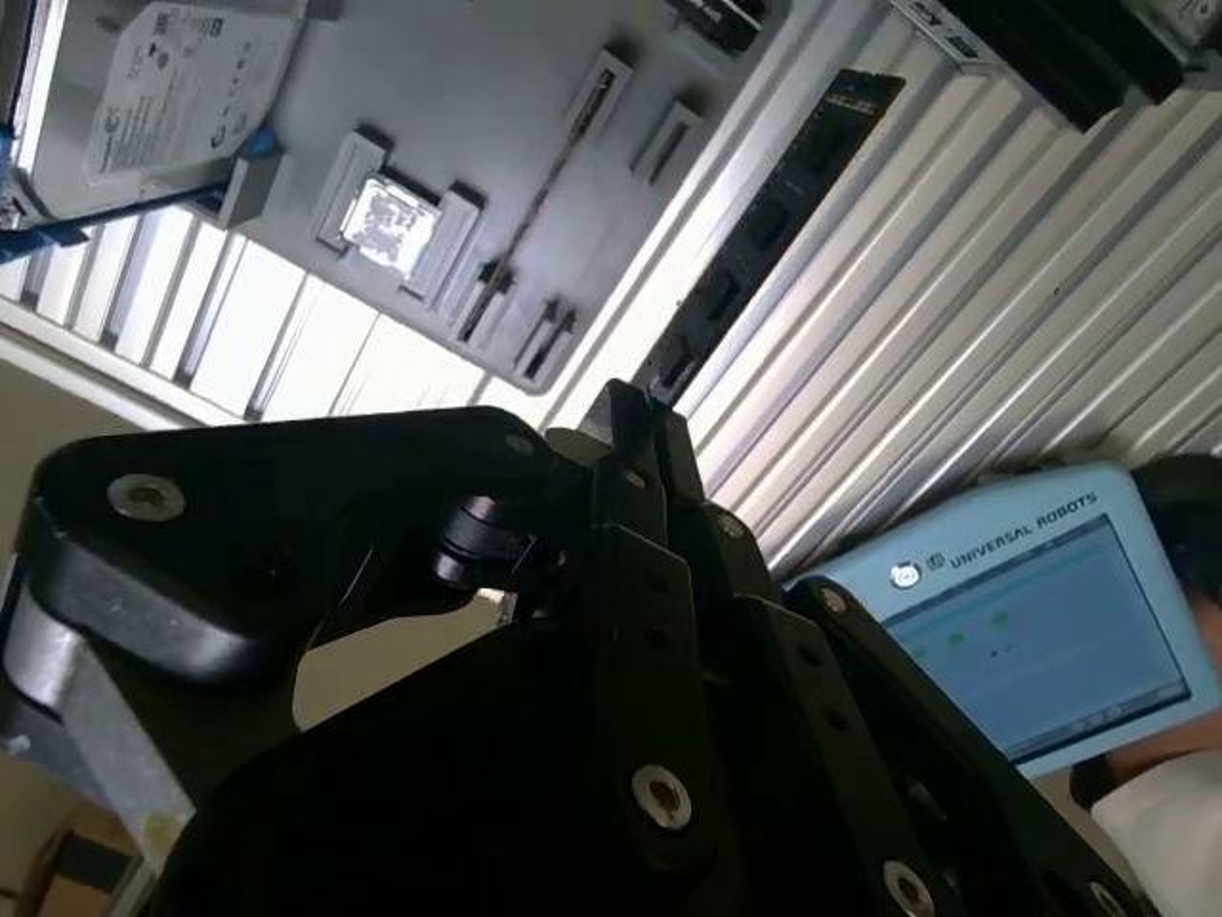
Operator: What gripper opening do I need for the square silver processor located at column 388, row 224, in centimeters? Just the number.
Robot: 3.5
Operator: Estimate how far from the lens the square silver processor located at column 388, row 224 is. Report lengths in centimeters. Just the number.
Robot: 34.2
